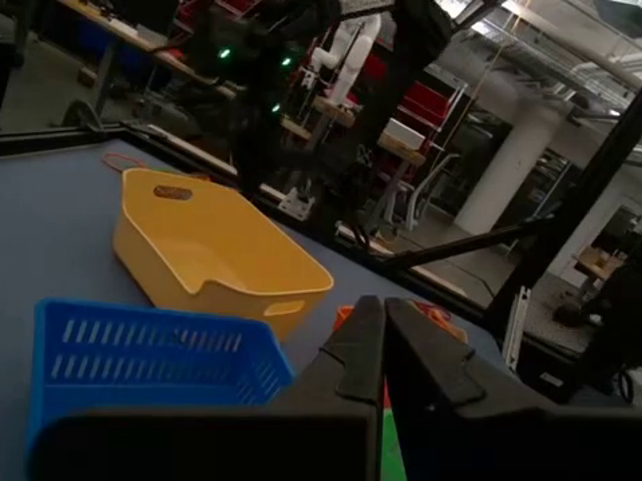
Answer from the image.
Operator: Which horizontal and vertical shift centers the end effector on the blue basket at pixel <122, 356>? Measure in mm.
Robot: 162 millimeters left and 115 millimeters down, roughly.
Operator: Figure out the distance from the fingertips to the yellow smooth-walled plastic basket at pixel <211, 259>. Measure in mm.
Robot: Approximately 430 millimeters.
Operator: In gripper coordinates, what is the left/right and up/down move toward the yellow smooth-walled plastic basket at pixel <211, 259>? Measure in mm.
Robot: Move 169 millimeters left and 134 millimeters down.
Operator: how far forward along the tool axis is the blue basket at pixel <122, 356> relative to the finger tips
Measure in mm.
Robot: Approx. 150 millimeters.
